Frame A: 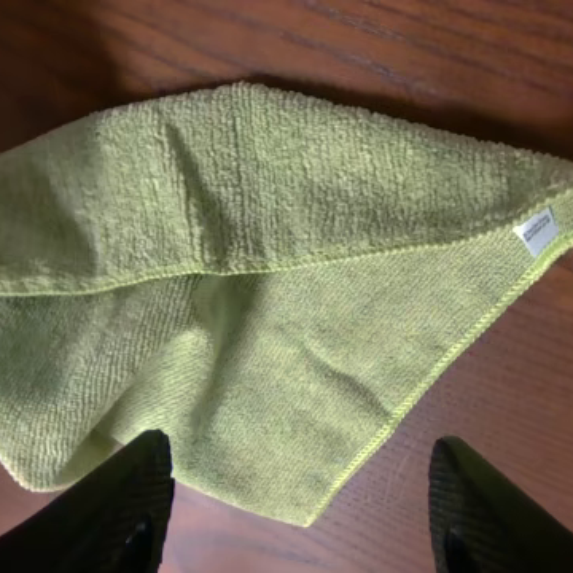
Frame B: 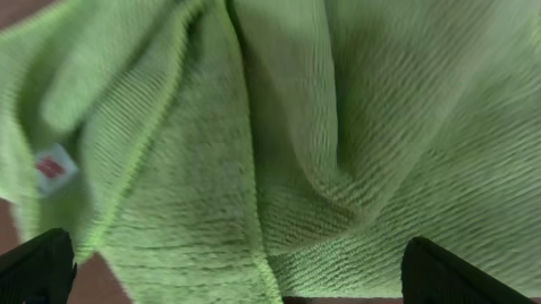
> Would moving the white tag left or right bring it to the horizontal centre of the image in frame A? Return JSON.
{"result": "left"}
